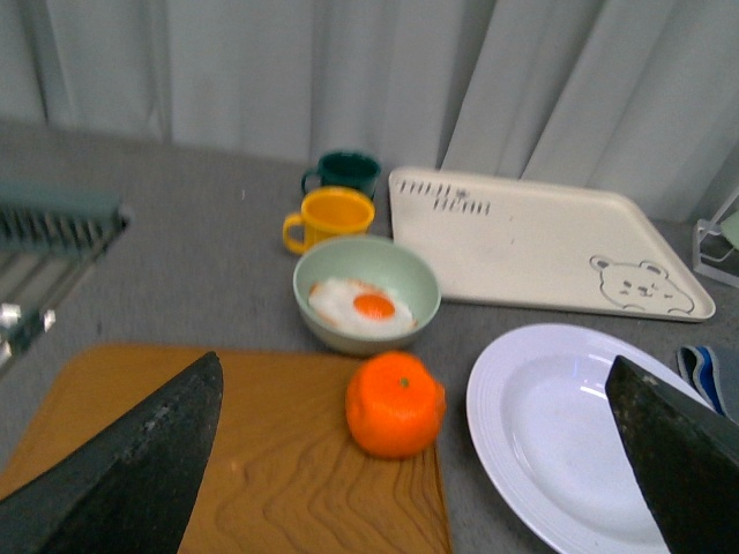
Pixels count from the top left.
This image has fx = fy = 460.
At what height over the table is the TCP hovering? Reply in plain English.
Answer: The fingertips are 24.6 centimeters off the table.
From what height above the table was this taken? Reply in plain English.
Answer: The camera is 32.5 centimeters above the table.
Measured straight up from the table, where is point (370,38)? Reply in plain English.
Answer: Relative to the table, the height of point (370,38) is 18.6 centimeters.
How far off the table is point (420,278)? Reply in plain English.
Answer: Relative to the table, the height of point (420,278) is 4.7 centimeters.
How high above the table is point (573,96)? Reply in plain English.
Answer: Point (573,96) is 16.0 centimeters above the table.
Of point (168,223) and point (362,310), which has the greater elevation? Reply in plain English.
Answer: Of point (168,223) and point (362,310), point (362,310) is higher.
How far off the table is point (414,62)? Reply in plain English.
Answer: Point (414,62) is 16.9 centimeters above the table.
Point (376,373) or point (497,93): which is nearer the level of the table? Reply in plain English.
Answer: Of point (376,373) and point (497,93), point (376,373) is lower.
